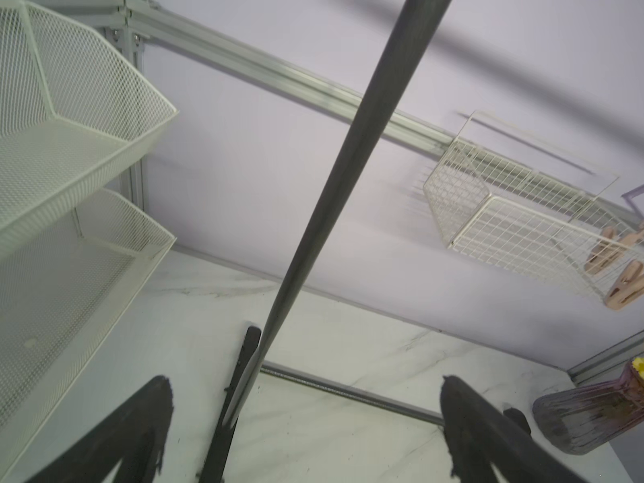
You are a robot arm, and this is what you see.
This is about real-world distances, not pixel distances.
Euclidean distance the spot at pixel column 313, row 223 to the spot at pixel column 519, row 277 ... 63.0 centimeters
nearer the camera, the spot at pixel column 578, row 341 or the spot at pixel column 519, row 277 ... the spot at pixel column 519, row 277
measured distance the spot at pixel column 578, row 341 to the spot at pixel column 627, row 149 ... 50.9 centimeters
